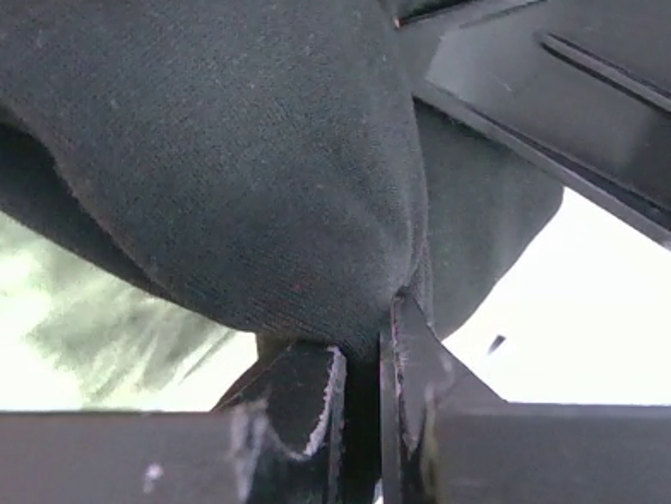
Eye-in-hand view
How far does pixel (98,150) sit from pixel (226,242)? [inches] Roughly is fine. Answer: My estimate is 1 in.
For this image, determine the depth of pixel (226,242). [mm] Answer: That's 105 mm.
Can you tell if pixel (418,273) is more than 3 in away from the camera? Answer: yes
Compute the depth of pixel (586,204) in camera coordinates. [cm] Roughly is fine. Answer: About 53 cm from the camera.
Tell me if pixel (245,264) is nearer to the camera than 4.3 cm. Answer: no
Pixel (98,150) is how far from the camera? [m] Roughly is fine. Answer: Somewhere near 0.09 m.
